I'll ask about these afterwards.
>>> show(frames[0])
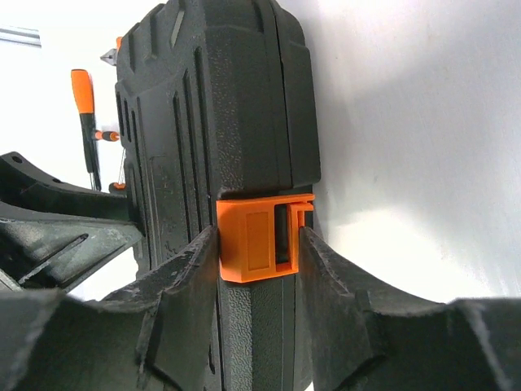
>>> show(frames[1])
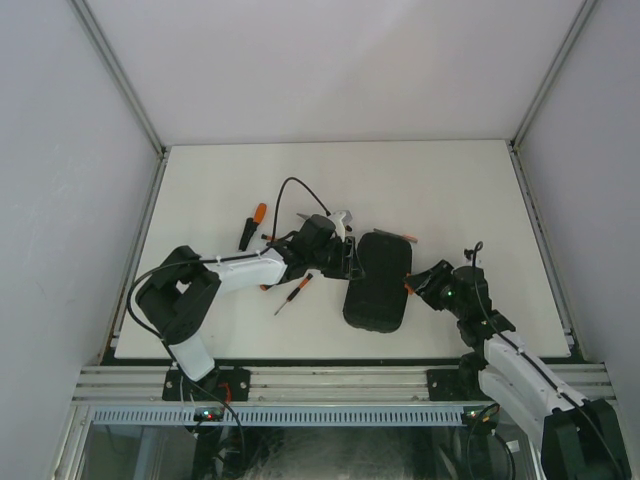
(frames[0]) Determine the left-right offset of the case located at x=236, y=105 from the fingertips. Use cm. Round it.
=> 1 centimeter to the left.
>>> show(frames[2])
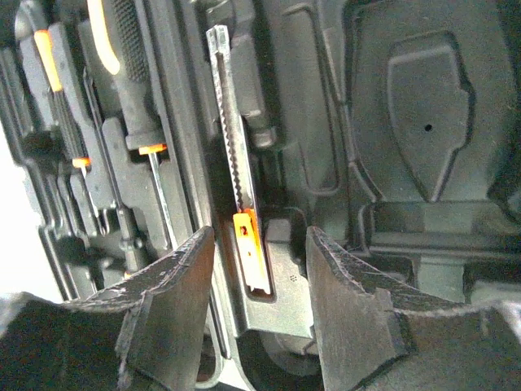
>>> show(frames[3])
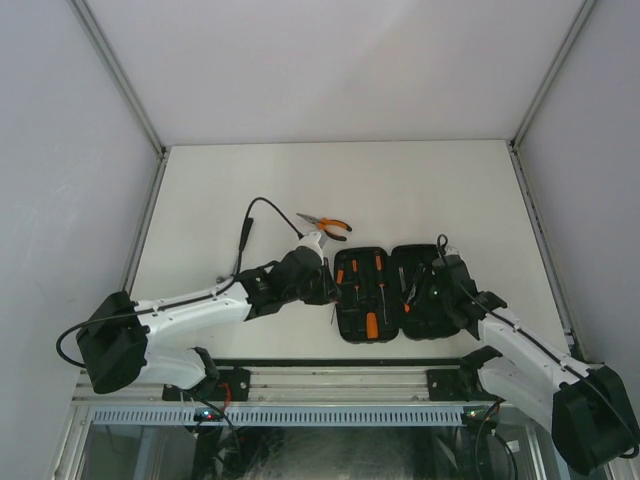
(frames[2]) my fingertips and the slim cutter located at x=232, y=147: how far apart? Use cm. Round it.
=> About 4 centimeters.
